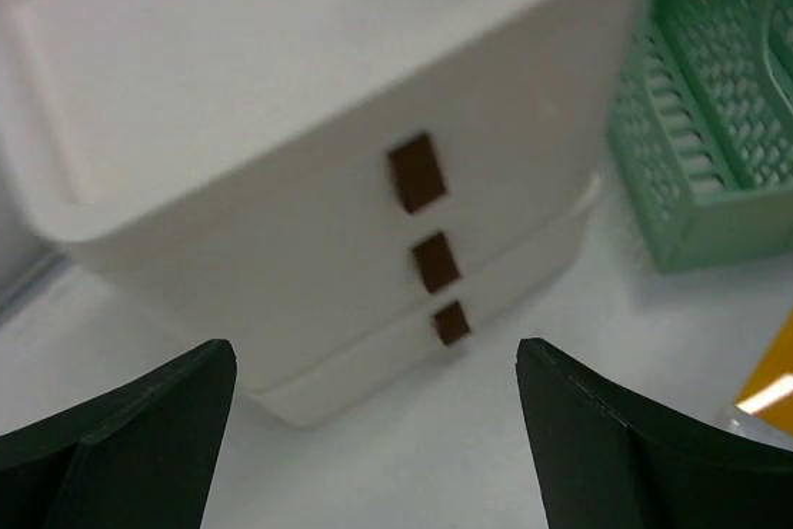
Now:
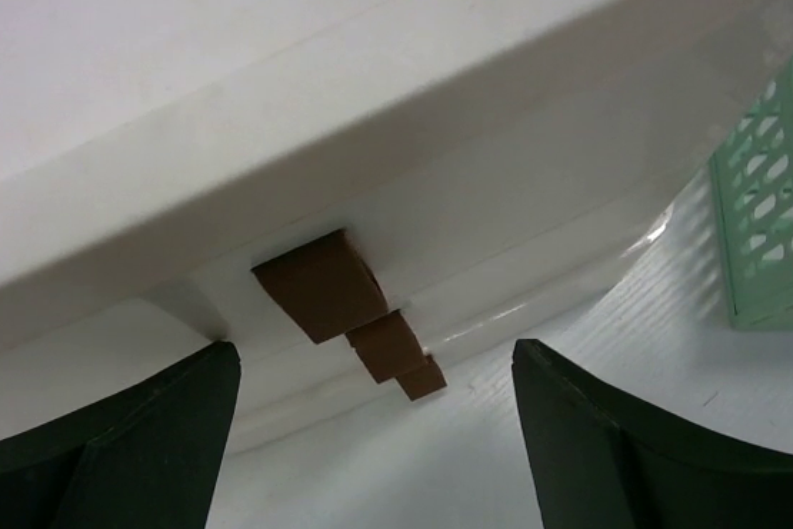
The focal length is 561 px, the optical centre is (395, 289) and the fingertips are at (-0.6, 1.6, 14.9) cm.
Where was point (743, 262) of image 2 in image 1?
[654, 220]
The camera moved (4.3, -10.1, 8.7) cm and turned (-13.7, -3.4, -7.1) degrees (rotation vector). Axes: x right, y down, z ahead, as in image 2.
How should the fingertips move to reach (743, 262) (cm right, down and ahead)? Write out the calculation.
Same point in image 1: (654, 220)
Lens distortion: small
Corrected for the turn = (654, 220) rotated by (13.7, 3.4, 7.1) degrees = (727, 111)
Shift in y = 111 - 262 = -151 px
Pixels from centre = 111 - 289 = -178 px
Depth = (focal length * move down - pixels from centre * move ahead) / shift = (561 * (-10.1) - (-178) * 8.7) / (-151) = (-5666.1 - (-1548.6)) / (-151) = -4117.5 / (-151) = 27.3 cm
Right of the camera: about 17.2 cm
Down from the camera: about -1.3 cm
Offset = (right, down, depth) - fingertips = (17.2, -1.3, 27.3) - (-0.6, 1.6, 14.9) = (17.8, -2.9, 12.4) cm
If I closed now, would that point be between the fingertips? no
